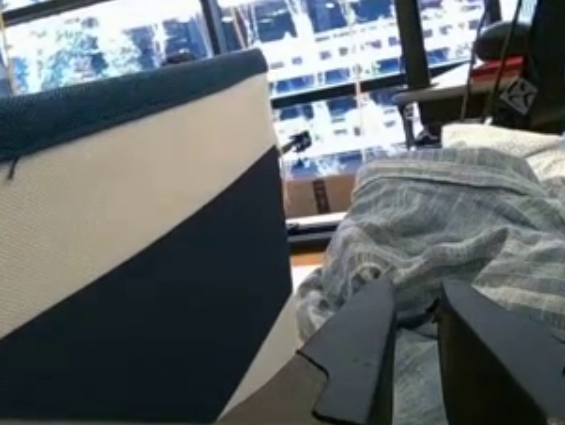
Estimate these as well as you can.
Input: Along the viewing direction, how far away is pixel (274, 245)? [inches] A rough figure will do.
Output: 10
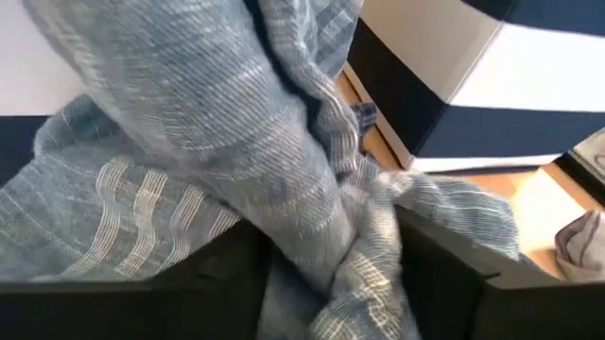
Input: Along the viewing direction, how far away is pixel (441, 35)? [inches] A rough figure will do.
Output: 9
